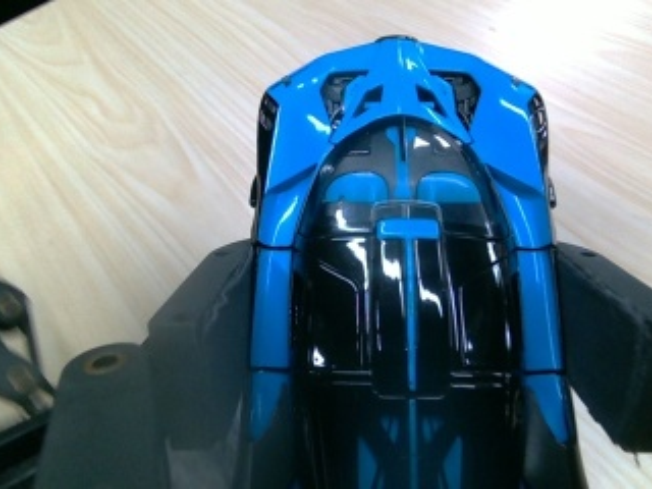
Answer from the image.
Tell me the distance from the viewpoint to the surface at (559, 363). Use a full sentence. The distance between the lens and the surface at (559, 363) is 0.077 m.
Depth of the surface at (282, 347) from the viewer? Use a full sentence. The distance between the lens and the surface at (282, 347) is 0.080 m.
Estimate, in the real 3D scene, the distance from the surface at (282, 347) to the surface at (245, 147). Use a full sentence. The vector from the surface at (282, 347) to the surface at (245, 147) has a length of 0.207 m.
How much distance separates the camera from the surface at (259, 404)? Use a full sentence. The surface at (259, 404) lies at roughly 0.078 m from the camera.
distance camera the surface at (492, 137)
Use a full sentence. The z-distance from the camera to the surface at (492, 137) is 0.083 m.
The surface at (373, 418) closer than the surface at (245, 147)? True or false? true
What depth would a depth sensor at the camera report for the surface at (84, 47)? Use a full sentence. The camera is separated from the surface at (84, 47) by 0.361 m.
